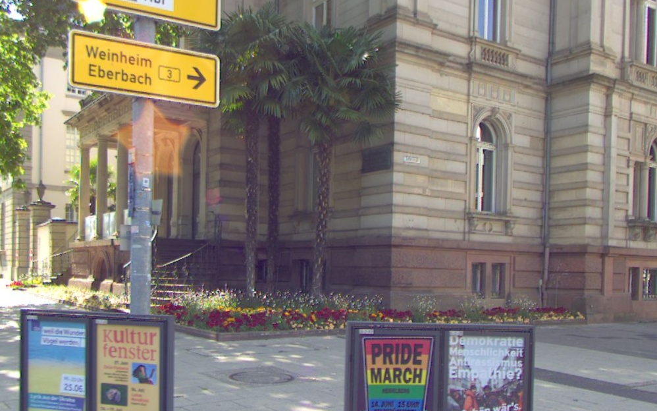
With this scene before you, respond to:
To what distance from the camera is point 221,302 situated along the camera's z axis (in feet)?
45.2

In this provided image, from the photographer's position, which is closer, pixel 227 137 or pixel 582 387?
pixel 582 387

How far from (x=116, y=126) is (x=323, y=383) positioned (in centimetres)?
1573

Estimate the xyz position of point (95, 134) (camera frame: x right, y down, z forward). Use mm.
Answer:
(-8345, -2458, 22760)

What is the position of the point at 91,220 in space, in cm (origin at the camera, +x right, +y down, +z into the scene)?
(-845, 46, 2249)

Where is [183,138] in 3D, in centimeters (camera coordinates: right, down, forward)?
(-497, -219, 2203)

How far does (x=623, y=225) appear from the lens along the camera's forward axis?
67.0 ft

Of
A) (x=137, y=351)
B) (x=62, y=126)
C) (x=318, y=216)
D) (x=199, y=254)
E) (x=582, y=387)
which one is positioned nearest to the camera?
(x=137, y=351)

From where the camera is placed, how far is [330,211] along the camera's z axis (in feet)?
60.3

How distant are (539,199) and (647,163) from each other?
15.3 feet

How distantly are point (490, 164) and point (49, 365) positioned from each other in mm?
16194

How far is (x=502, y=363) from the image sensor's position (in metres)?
5.03

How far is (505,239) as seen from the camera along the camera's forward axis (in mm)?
19063

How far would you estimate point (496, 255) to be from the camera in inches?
750

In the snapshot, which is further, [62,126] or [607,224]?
[62,126]

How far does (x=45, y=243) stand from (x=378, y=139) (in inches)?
770

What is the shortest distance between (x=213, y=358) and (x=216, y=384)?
5.67 ft

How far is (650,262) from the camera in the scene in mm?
21892

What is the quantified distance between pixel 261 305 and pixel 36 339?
8303 mm

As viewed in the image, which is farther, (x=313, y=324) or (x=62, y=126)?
(x=62, y=126)

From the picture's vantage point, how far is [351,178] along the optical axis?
17.8 m

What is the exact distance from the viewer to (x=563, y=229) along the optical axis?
64.7 ft

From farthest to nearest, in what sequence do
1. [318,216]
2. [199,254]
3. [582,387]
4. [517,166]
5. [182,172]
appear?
[182,172], [517,166], [199,254], [318,216], [582,387]
